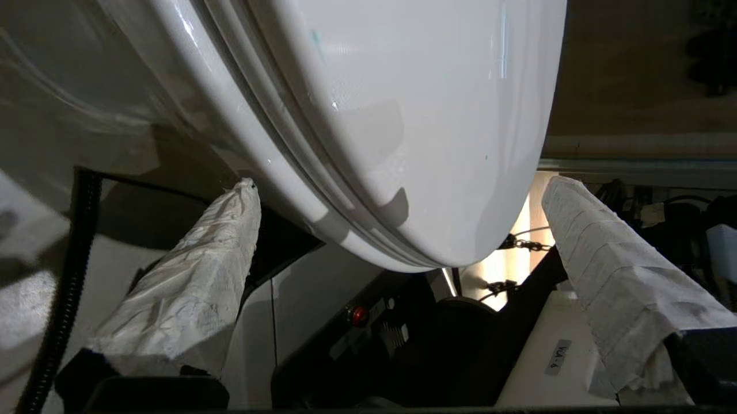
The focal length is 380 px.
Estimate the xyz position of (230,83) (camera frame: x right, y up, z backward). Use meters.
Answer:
(-0.048, 0.045, -0.129)

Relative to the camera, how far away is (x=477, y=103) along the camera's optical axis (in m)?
0.208

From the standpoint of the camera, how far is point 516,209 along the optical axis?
288 mm

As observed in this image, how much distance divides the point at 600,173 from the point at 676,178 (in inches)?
7.21

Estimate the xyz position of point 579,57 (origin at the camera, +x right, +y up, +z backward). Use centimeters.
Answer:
(84.7, 62.2, -148.3)

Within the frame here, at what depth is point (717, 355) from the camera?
2.46 inches

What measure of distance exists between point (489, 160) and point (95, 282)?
48.6cm

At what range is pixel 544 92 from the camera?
0.304 meters

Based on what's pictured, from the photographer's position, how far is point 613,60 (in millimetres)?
1412

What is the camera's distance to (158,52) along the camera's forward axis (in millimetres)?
131

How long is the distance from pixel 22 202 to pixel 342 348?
39.3cm

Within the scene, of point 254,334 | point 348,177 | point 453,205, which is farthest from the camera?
point 254,334

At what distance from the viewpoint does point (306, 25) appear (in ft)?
0.366

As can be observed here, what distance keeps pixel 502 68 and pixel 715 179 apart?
3.550ft

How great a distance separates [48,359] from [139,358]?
50.7cm

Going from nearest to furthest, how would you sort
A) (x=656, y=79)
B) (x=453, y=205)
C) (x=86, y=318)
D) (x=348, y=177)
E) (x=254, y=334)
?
1. (x=348, y=177)
2. (x=453, y=205)
3. (x=254, y=334)
4. (x=86, y=318)
5. (x=656, y=79)

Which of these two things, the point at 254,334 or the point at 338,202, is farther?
the point at 254,334

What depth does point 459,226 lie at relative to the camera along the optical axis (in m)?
0.213

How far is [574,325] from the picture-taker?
1.072 ft

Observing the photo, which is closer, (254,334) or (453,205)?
(453,205)

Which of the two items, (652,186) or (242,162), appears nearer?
(242,162)

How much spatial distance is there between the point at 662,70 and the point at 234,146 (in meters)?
1.677

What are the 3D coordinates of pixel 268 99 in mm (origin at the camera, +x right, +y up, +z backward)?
(-35, 40, -132)
